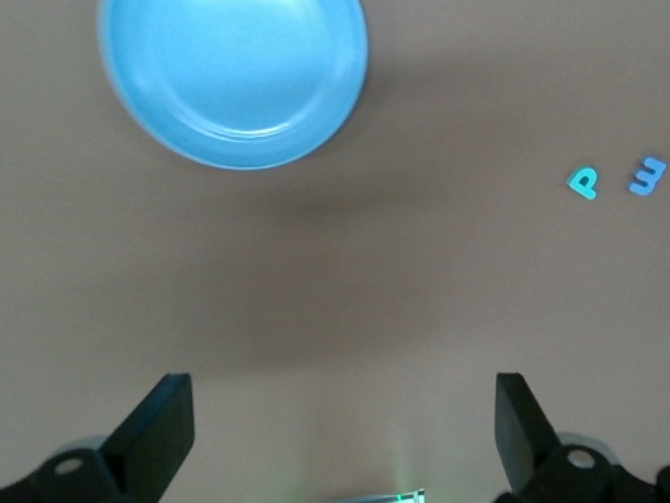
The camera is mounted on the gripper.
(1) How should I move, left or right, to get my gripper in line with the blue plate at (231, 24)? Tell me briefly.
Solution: From what I can see, left.
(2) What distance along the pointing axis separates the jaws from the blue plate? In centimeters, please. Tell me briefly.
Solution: 25.5 centimetres in the pointing direction.
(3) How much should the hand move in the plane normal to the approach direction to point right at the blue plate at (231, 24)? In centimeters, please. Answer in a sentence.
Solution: Shift 10.6 centimetres to the left and 17.1 centimetres up.
